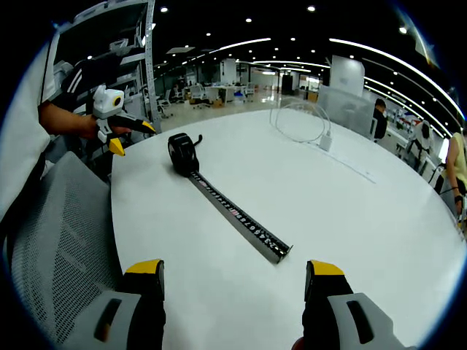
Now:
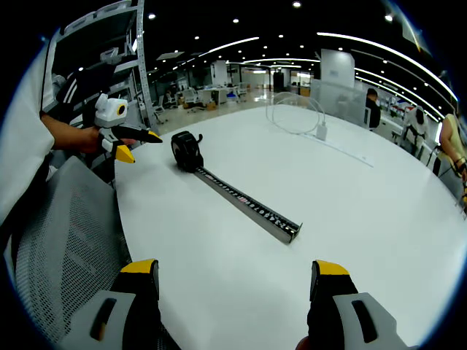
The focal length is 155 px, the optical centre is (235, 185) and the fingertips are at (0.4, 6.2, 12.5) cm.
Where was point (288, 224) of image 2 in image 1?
[278, 244]
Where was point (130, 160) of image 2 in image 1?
[120, 153]
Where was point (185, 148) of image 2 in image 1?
[181, 151]
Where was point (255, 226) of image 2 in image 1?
[244, 241]
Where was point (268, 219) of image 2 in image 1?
[257, 236]
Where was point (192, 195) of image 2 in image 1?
[184, 200]
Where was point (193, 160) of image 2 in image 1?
[188, 165]
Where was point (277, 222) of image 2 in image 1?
[267, 240]
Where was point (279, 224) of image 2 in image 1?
[269, 243]
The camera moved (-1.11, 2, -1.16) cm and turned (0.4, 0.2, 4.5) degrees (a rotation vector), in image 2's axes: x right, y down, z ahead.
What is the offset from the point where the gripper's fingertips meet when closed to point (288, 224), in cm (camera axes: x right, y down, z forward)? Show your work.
Same point in image 1: (278, 244)
Lens distortion: too large to triangulate
Depth ≈ 19.8 cm
Right of the camera ≈ 7.2 cm
Down from the camera ≈ 5.4 cm
From the fingertips = (right, down, depth) − fingertips = (7.2, 5.4, 19.8) − (0.4, 6.2, 12.5) = (6.8, -0.8, 7.3) cm
Would closing now pinch that exact spot? no
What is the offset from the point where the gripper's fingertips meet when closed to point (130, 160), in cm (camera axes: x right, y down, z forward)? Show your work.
Same point in image 1: (120, 153)
Lens distortion: too large to triangulate
Depth ≈ 23.3 cm
Right of the camera ≈ -19.4 cm
Down from the camera ≈ -4.6 cm
From the fingertips = (right, down, depth) − fingertips = (-19.4, -4.6, 23.3) − (0.4, 6.2, 12.5) = (-19.8, -10.8, 10.8) cm
Would closing now pinch that exact spot? no
